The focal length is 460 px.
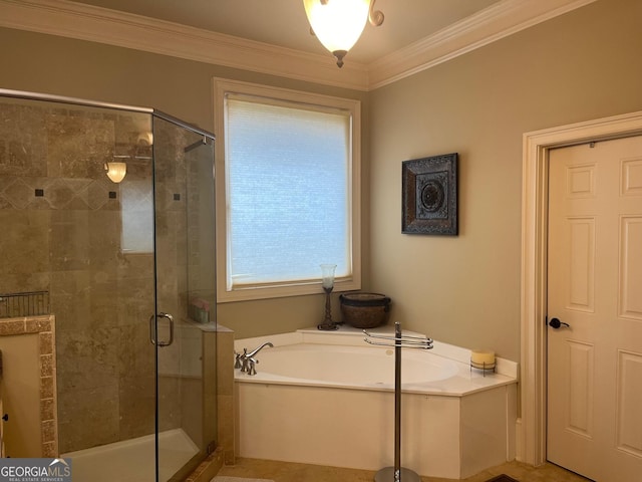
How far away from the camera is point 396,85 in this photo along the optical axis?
3.74m

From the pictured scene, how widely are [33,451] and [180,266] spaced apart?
1194 mm

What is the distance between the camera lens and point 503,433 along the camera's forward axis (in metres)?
2.83

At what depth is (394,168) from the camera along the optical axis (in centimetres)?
378

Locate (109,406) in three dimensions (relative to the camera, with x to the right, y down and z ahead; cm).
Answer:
(-133, 104, 292)

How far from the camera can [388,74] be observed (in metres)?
3.78

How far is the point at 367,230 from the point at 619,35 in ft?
7.41

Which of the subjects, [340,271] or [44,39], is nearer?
[44,39]

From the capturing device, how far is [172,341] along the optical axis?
269 centimetres

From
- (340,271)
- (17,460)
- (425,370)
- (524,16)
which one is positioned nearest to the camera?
(17,460)

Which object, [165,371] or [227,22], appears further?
[227,22]

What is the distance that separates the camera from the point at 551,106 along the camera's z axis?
265 cm

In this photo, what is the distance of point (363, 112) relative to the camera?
4.01 metres

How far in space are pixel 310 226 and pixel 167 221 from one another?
1.37 meters

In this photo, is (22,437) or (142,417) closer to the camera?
(22,437)

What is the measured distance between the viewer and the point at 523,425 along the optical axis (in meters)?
2.83

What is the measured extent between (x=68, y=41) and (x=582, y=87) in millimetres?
3024

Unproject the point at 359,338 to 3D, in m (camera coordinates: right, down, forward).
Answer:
(0.30, 0.76, 3.60)

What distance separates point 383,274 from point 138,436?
85.8 inches

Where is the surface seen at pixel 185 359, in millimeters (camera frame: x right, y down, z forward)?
(-809, 707, 2754)

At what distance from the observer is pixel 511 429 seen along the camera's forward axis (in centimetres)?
285

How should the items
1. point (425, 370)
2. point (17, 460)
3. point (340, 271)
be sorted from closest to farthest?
point (17, 460) < point (425, 370) < point (340, 271)

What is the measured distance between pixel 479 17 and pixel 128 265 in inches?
108
